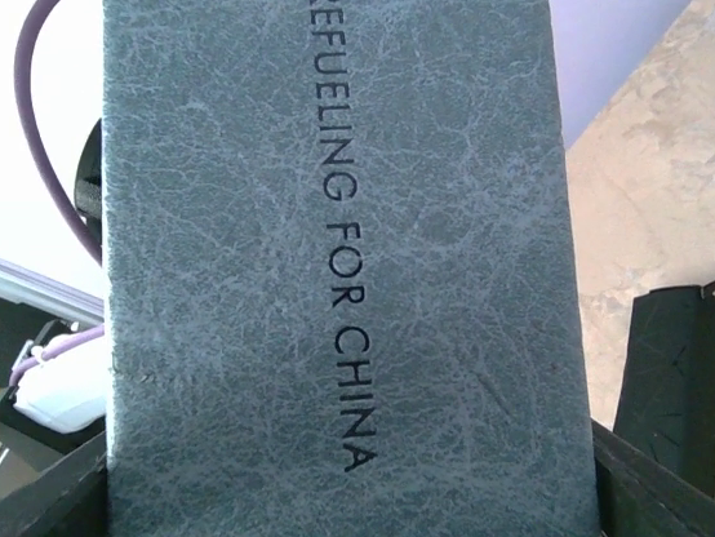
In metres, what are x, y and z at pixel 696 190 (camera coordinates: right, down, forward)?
(0.270, -0.062, 0.396)

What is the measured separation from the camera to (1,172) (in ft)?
1.947

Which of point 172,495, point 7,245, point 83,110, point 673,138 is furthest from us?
point 7,245

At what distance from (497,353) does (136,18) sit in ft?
0.224

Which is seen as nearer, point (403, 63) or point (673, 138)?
point (403, 63)

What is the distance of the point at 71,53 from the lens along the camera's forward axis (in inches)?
20.59

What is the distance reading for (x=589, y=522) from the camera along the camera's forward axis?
0.061 metres

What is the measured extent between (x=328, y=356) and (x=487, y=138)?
0.123ft

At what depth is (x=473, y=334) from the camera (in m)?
0.069

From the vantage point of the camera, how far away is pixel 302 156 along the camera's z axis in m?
0.069

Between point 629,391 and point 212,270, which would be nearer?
point 212,270

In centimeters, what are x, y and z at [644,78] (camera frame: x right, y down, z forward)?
(29.5, -19.6, 50.9)

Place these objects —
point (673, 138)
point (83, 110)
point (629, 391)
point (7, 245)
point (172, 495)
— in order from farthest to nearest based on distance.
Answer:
point (7, 245)
point (83, 110)
point (673, 138)
point (629, 391)
point (172, 495)

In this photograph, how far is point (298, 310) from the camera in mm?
68

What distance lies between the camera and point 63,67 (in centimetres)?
53.1

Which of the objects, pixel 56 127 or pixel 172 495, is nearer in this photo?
pixel 172 495

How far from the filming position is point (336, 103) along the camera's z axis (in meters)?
0.070

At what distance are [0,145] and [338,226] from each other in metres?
0.666

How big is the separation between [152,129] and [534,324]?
5.9cm

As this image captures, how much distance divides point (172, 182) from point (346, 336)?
31mm

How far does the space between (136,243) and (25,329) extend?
877 mm

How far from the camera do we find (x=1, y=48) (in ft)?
1.695

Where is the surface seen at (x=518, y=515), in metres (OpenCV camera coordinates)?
(0.022, 0.033, 0.068)
